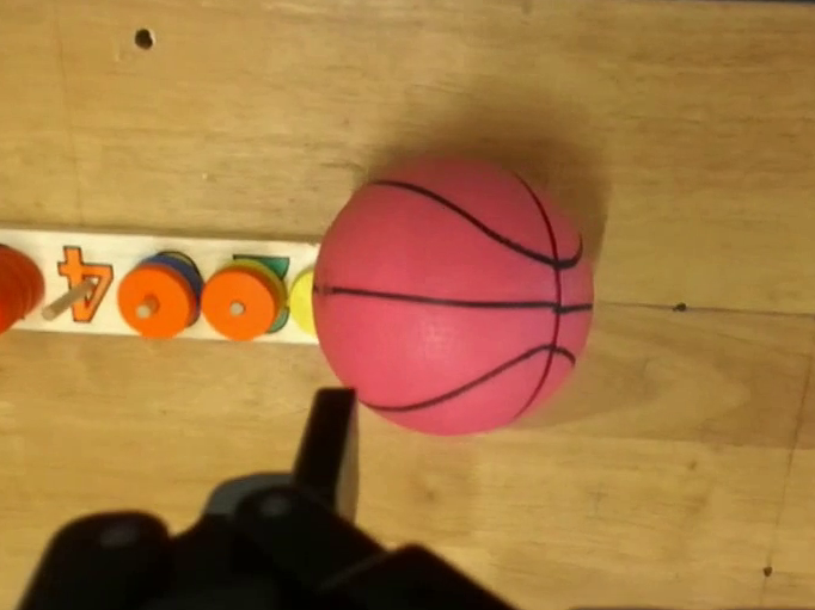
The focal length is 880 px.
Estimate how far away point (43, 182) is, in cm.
43.6
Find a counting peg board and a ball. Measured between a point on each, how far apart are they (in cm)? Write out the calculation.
Counting peg board: pixel (77, 256), depth ≈ 43.7 cm
Ball: pixel (454, 285), depth ≈ 32.0 cm
Difference across the image ≈ 18.5 cm
Depth difference = 43.7 - 32.0 = 11.7 cm
Straight-line distance = √(difference across the image² + depth difference²) = √(18.5² + 11.7²) = 21.9 cm
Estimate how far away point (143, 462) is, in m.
0.492
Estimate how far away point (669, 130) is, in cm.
40.4
